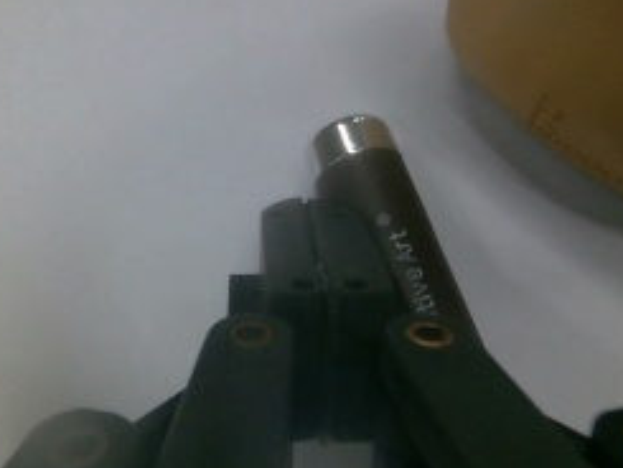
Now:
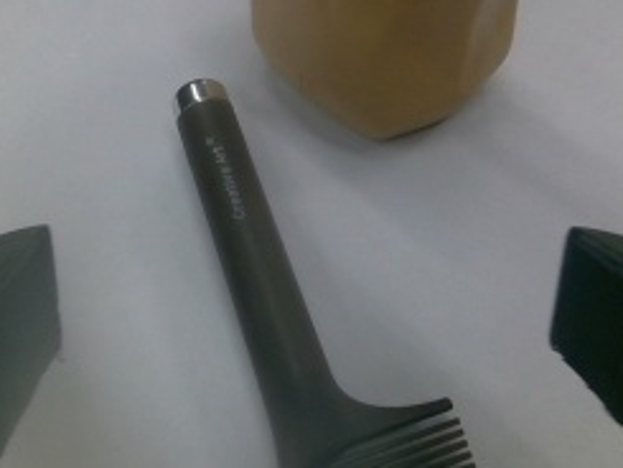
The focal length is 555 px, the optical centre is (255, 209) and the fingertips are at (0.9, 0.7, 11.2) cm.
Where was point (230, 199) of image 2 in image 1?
[421, 311]
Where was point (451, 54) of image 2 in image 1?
out of view
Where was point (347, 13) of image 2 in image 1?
out of view
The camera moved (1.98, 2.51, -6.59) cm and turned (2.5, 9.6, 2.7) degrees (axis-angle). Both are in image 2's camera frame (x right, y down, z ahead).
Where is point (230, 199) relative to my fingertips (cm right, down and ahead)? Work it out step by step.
Match in image 1: (421, 311)
Lens distortion: small
Without the rotation = (421, 311) rotated by (-2.5, -9.6, -2.7) degrees = (330, 327)
Disparity in y = 327 − 199 = 128 px
Pixels from centre = 327 − 209 = 118 px
Depth = (focal length × move down − pixels from centre × move ahead) ÷ disparity = (555 × 2.51 − 118 × (-6.59)) ÷ 128 = (1393.05 − (-777.62)) ÷ 128 = 2170.67 ÷ 128 = 17.0 cm
Right of the camera = (x − centre x) × depth ÷ focal length = (230 − 255) × 17.0 ÷ 555 = -0.8 cm
Down from the camera = (y − centre y) × depth ÷ focal length = (199 − 209) × 17.0 ÷ 555 = -0.3 cm
Offset = (right, down, depth) − fingertips = (-0.8, -0.3, 17.0) − (0.9, 0.7, 11.2) = (-1.7, -1.0, 5.8) cm
If I closed now, would that point be between the fingertips? no
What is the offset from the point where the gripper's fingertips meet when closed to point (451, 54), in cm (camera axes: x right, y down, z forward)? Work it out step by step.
Match in image 1: out of view, so can't triangulate
Depth ≈ 15.2 cm
Right of the camera = (x − centre x) × depth ÷ focal length = (451 − 255) × 15.2 ÷ 555 = 5.4 cm
Down from the camera = (y − centre y) × depth ÷ focal length = (54 − 209) × 15.2 ÷ 555 = -4.2 cm
Offset = (right, down, depth) − fingertips = (5.4, -4.2, 15.2) − (0.9, 0.7, 11.2) = (4.5, -4.9, 4.0) cm
If I closed now, would that point be between the fingertips? no
